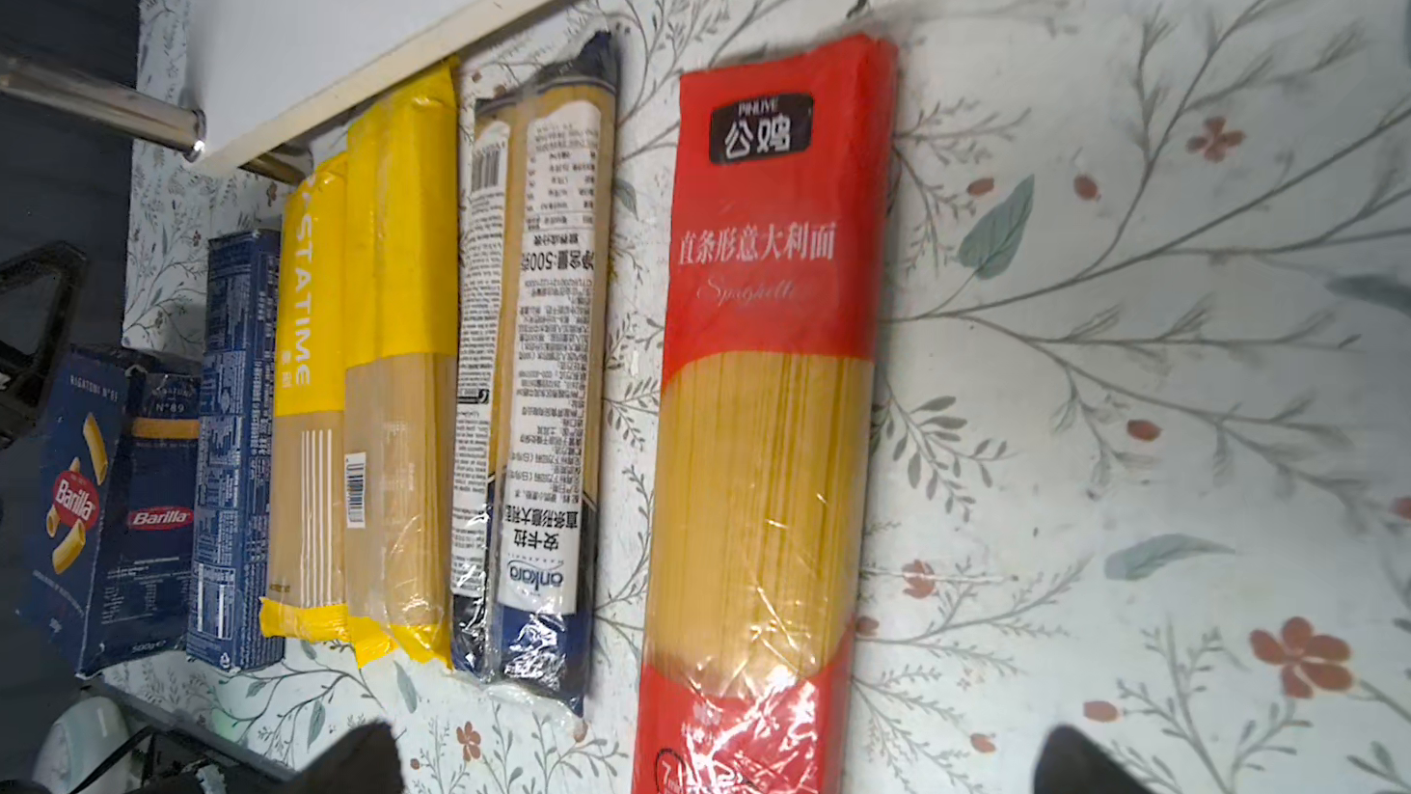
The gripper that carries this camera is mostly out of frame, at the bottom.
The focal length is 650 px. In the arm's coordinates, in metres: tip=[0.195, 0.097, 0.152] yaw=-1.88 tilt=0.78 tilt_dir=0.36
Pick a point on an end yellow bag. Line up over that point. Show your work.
End yellow bag: at (405, 135)
Spot straight below the gripper: (948, 608)
Error right in the picture ≈ -0.268 m
Error up in the picture ≈ 0.209 m
Picture right, in the arm's axes = (cos(yaw), sin(yaw)) = (cos(-1.88), sin(-1.88)) = (-0.304, -0.953)
Picture up, in the arm's axes = (-sin(yaw), cos(yaw)) = (0.953, -0.304)
Move = error right × picture right + error up × picture up = -0.268 × (-0.304, -0.953) + 0.209 × (0.953, -0.304) = (0.281, 0.192) m
New position = tip + move = (0.195, 0.097) + (0.281, 0.192) = (0.476, 0.289) m
Length of the move = √(0.281² + 0.192²) = 0.340 m
Lined up to begin with (within 0.02 m)? 0.340 ≥ 0.02, so no
